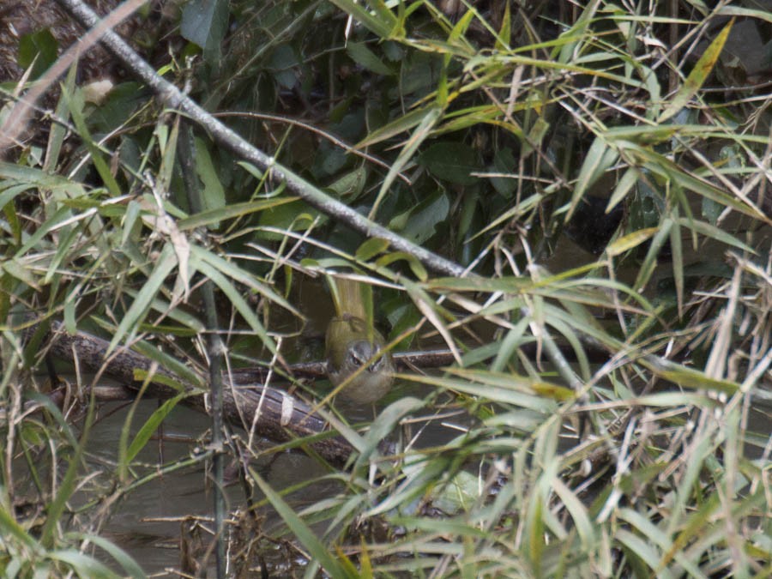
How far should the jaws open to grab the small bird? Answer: 0.044 m
